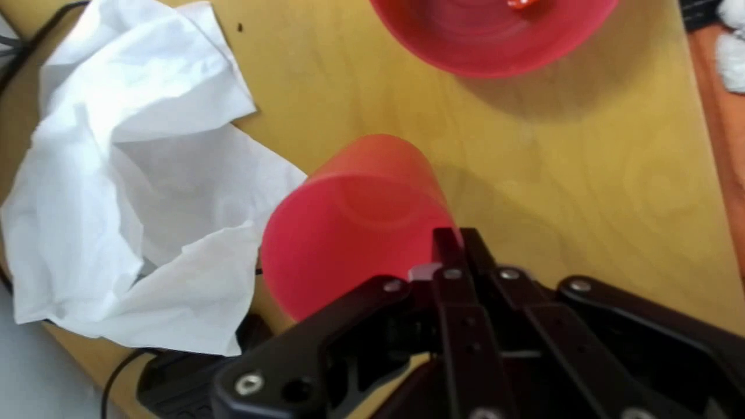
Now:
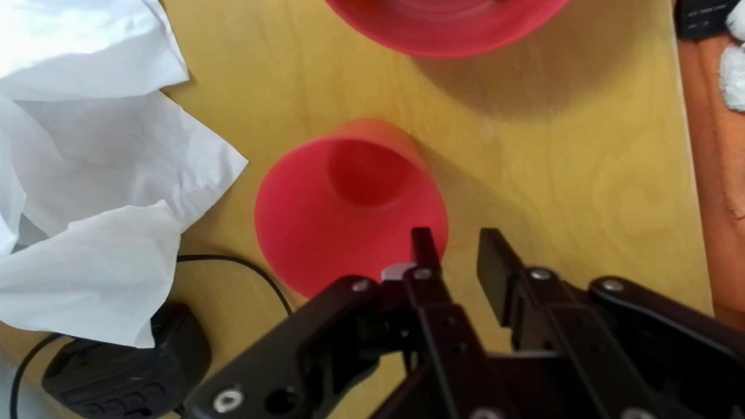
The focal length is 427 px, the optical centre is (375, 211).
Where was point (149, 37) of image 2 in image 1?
[220, 76]
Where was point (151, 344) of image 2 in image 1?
[238, 352]
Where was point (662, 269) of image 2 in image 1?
[689, 242]
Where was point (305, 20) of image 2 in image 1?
[359, 50]
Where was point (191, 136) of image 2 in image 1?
[259, 161]
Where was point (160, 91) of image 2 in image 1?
[231, 123]
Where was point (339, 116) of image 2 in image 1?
[391, 131]
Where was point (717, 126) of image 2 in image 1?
[720, 108]
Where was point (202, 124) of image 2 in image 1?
[268, 149]
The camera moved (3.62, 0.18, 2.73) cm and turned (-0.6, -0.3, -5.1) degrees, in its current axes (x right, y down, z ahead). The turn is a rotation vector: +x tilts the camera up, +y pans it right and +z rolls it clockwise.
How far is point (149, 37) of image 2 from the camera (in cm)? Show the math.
Same point in image 1: (220, 76)
Lens distortion: small
Corrected for the turn = (220, 76) rotated by (0.6, 0.3, 5.1) degrees = (235, 58)
Disparity in x = 235 - 149 = 86 px
Pixels from centre = 235 - 375 = -140 px
Depth = (focal length * move right - pixels from centre * move ahead) / disparity = (427 * 3.62 - (-140) * 2.73) / 86 = (1545.74 - (-382.2)) / 86 = 1927.94 / 86 = 22.4 cm
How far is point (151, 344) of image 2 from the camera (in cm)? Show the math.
Same point in image 1: (238, 352)
Lens distortion: small
Corrected for the turn = (238, 352) rotated by (0.6, 0.3, 5.1) degrees = (229, 334)
Disparity in x = 229 - 151 = 78 px
Pixels from centre = 229 - 375 = -146 px
Depth = (focal length * move right - pixels from centre * move ahead) / disparity = (427 * 3.62 - (-146) * 2.73) / 78 = (1545.74 - (-398.58)) / 78 = 1944.32 / 78 = 24.9 cm
